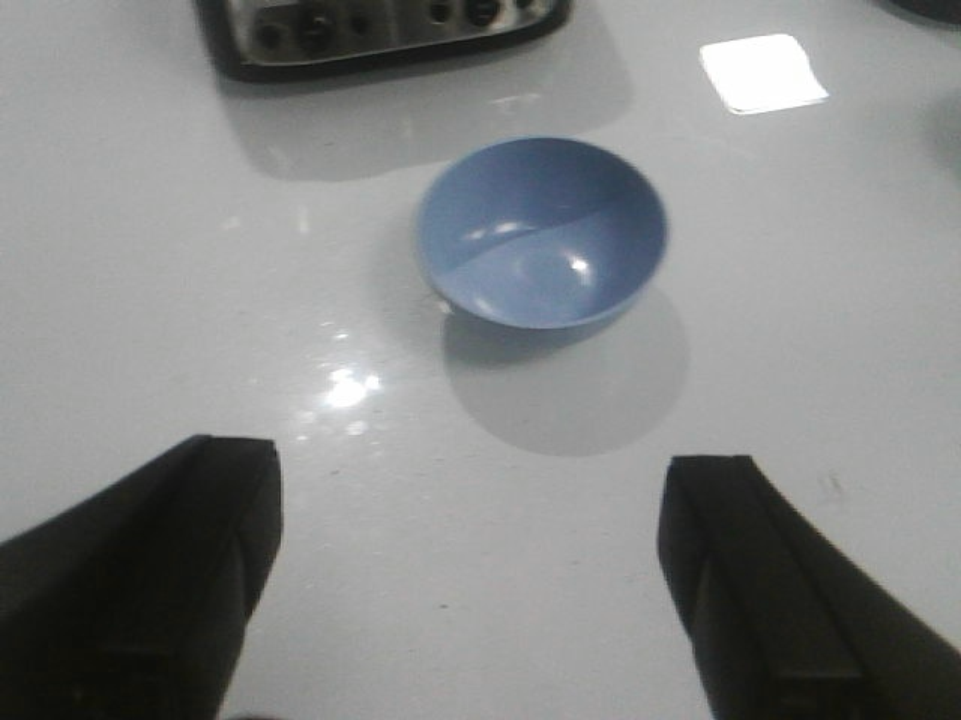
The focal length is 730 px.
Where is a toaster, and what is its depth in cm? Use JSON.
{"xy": [259, 38], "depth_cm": 47.9}
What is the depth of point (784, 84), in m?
0.516
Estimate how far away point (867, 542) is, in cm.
33.9
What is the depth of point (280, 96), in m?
0.518
